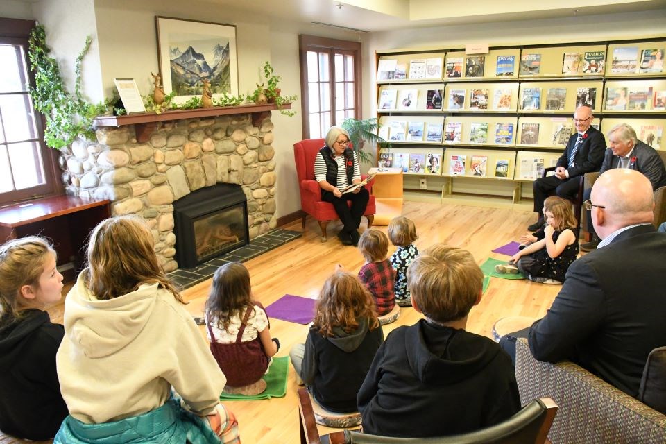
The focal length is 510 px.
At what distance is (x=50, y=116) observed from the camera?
12.5 ft

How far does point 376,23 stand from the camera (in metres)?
6.17

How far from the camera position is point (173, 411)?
1496 millimetres

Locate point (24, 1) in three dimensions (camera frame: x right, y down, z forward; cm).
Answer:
(-220, -157, 363)

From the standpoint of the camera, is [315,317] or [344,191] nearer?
[315,317]

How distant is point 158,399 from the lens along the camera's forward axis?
145 centimetres

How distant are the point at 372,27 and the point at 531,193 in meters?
2.94

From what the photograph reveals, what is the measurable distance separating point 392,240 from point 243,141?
2131 millimetres

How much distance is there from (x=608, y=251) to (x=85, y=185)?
3613mm

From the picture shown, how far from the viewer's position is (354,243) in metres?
5.07

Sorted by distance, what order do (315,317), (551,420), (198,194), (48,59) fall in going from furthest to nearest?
1. (198,194)
2. (48,59)
3. (315,317)
4. (551,420)

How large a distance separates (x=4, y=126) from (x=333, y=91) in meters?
3.89

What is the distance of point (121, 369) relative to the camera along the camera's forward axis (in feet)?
4.50

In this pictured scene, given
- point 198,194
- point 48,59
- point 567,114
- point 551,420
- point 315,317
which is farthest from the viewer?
point 567,114

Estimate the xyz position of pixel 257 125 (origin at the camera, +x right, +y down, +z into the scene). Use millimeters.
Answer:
(-748, -955, 5055)

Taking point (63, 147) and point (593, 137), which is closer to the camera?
point (63, 147)

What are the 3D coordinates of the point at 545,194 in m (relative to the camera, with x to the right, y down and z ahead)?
(2.22, -0.29, 5.31)

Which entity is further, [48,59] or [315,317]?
[48,59]

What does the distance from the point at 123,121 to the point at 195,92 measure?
0.95 metres

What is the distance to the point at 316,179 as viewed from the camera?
5219 mm

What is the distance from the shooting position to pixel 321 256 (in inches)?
187

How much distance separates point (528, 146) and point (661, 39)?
1.67 metres

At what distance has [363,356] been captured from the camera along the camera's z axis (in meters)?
2.19
